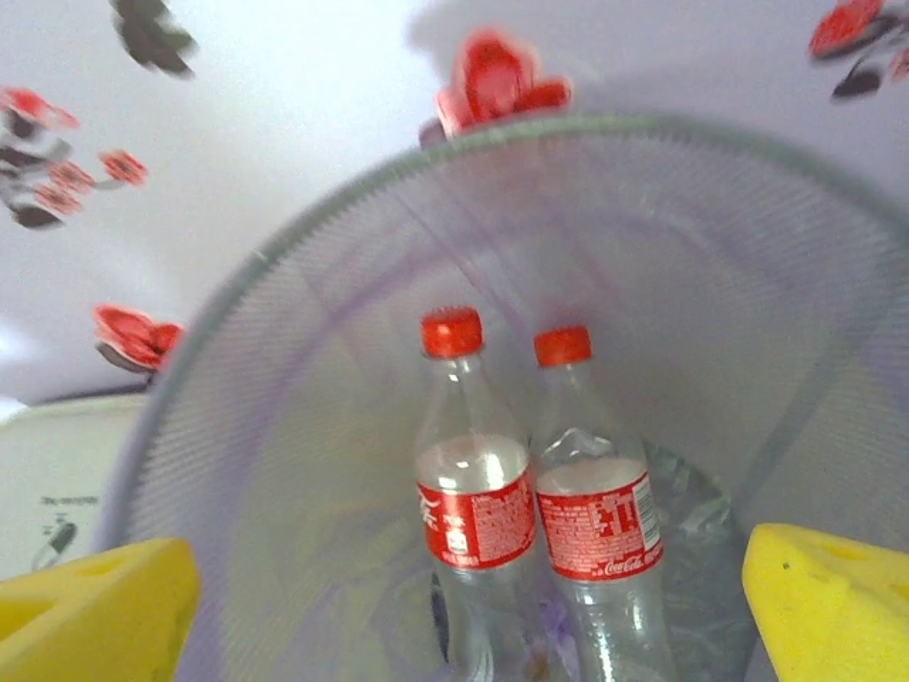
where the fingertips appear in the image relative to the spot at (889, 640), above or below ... Above.
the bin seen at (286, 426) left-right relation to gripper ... Left.
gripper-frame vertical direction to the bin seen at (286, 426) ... Down.
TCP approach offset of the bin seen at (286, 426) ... 0.134 metres.
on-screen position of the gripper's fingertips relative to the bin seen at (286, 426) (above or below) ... Below.
